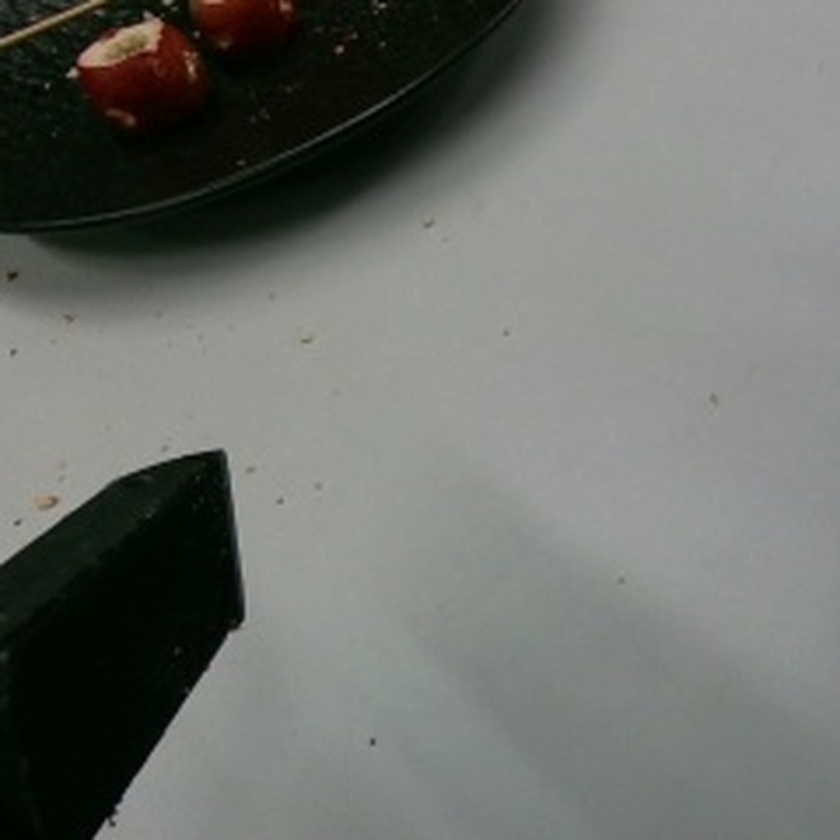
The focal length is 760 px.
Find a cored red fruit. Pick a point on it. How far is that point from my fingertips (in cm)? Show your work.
Where the fingertips would meet: at (594, 464), depth: about 11.2 cm
Cored red fruit: at (141, 68), depth: about 19.5 cm
Forward = object depth - fingertip depth = 19.5 - 11.2 = 8.3 cm
Right of the fingertips: about -11.0 cm
Down from the fingertips: about -9.7 cm
Distance = sqrt(forward^2 + right^2 + down^2) = sqrt(8.3^2 + (-11.0)^2 + (-9.7)^2) = 16.9 cm
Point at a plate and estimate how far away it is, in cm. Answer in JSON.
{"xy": [8, 159], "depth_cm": 20.9}
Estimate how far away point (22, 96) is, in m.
0.23
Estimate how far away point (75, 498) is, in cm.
15.3
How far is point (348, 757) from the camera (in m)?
0.11
